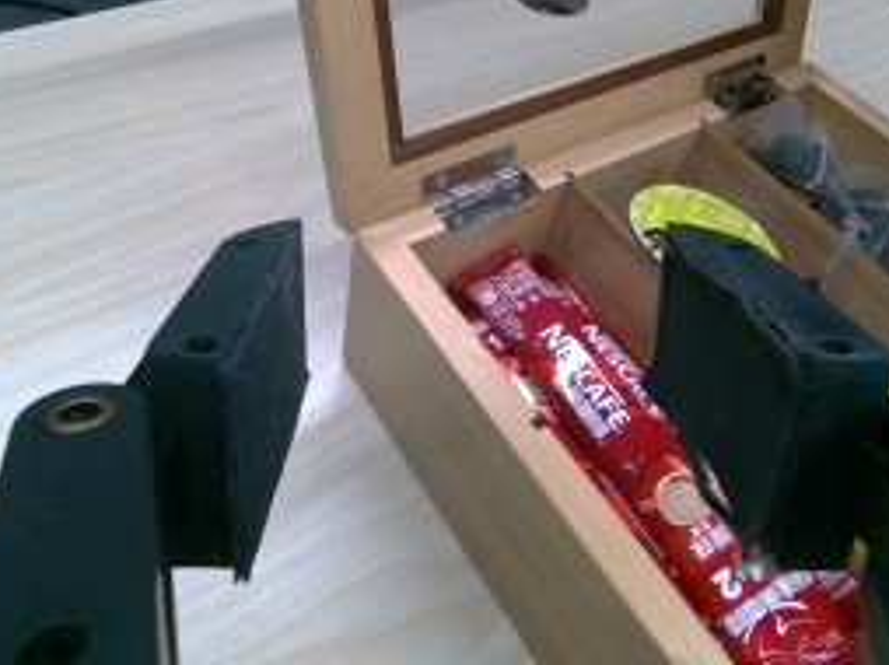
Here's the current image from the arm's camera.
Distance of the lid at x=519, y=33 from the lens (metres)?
about 0.25 metres
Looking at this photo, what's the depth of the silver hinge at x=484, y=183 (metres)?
about 0.26 metres
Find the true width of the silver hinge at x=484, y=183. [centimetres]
about 2 centimetres
